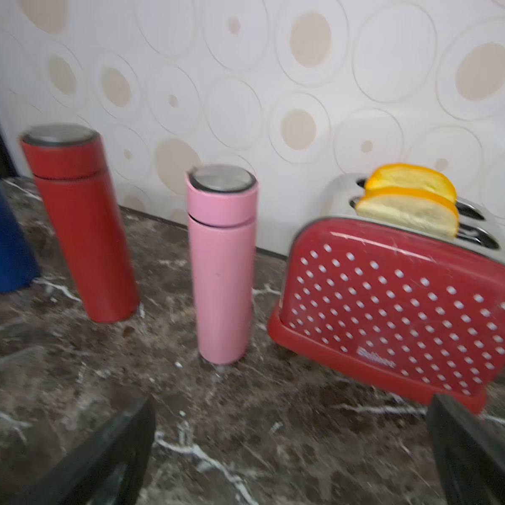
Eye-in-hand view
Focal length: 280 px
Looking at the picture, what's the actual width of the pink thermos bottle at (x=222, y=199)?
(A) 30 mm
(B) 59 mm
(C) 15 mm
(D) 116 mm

B

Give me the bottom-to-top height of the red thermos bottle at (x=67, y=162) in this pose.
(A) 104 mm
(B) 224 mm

B

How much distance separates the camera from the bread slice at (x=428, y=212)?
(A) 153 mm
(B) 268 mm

B

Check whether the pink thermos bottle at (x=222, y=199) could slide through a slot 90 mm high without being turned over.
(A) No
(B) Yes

A

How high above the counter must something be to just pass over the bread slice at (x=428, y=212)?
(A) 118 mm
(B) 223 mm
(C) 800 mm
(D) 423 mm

B

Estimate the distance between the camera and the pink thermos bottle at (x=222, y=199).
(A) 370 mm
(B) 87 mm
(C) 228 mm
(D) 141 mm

C

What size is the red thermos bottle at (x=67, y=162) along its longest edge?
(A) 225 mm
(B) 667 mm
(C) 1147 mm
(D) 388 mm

A

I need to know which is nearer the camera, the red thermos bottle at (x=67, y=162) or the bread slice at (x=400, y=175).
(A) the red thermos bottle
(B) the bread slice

A

